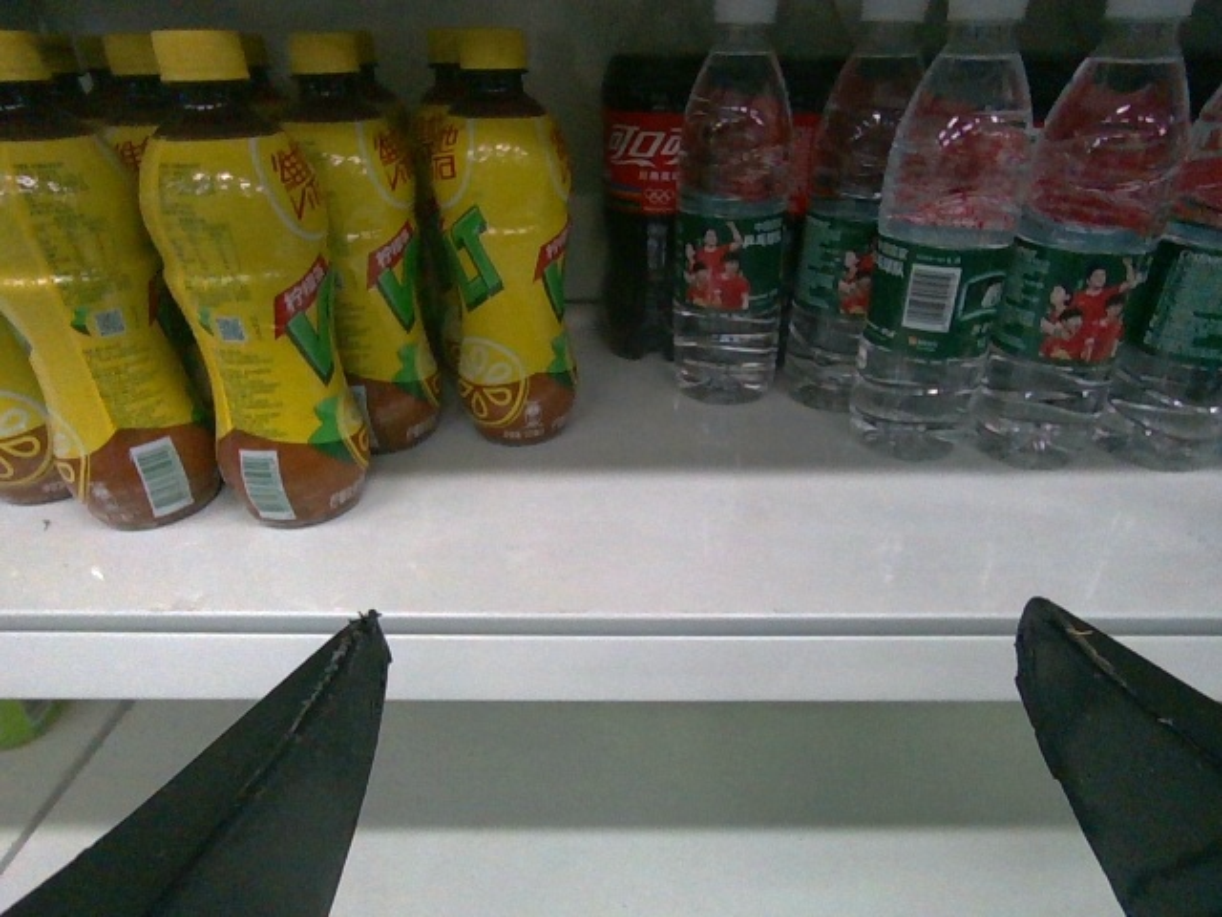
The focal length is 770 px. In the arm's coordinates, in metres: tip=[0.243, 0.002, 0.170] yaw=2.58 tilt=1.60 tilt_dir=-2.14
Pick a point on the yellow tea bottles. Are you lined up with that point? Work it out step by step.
Yellow tea bottles: pixel (270, 287)
Spot straight below the gripper: below the image
Offset right in the image ≈ -0.147 m
Offset up in the image ≈ 0.225 m
Image right, in the arm's axes = (cos(yaw), sin(yaw)) = (cos(2.58), sin(2.58)) = (-0.846, 0.533)
Image up, in the arm's axes = (-sin(yaw), cos(yaw)) = (-0.533, -0.846)
Move = offset right × image right + offset up × image up = -0.147 × (-0.846, 0.533) + 0.225 × (-0.533, -0.846) = (0.004, -0.269) m
Target = tip + move = (0.243, 0.002) + (0.004, -0.269) = (0.247, -0.267) m
Length of the move = √(0.004² + (-0.269)²) = 0.269 m
Lined up (within 0.02 m)? 0.269 ≥ 0.02, so no
